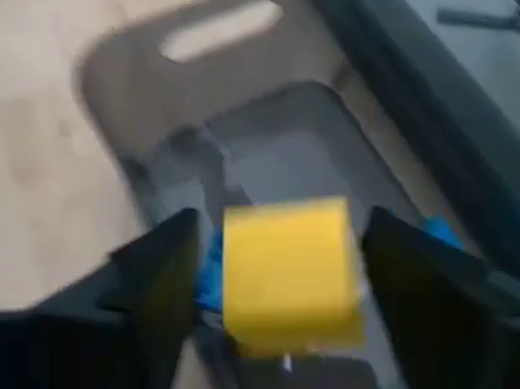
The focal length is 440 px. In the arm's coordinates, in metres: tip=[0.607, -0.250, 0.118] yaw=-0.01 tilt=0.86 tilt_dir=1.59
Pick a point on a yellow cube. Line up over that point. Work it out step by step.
Yellow cube: pixel (293, 275)
Where the gripper would land: (287, 222)
Error right in the image ≈ 0.000 m
Error up in the image ≈ -0.015 m
Image right, in the arm's axes = (cos(yaw), sin(yaw)) = (cos(-0.01), sin(-0.01)) = (1.000, -0.010)
Image up, in the arm's axes = (-sin(yaw), cos(yaw)) = (0.010, 1.000)
Move = error right · image right + error up · image up = 0.000 · (1.000, -0.010) + (-0.015) · (0.010, 1.000) = (0.000, -0.015) m
New position = tip + move = (0.607, -0.250) + (0.000, -0.015) = (0.607, -0.265) m
Distance to move = √(0.000² + (-0.015)²) = 0.015 m
Lined up already (within 0.02 m)? 0.015 < 0.02, so yes
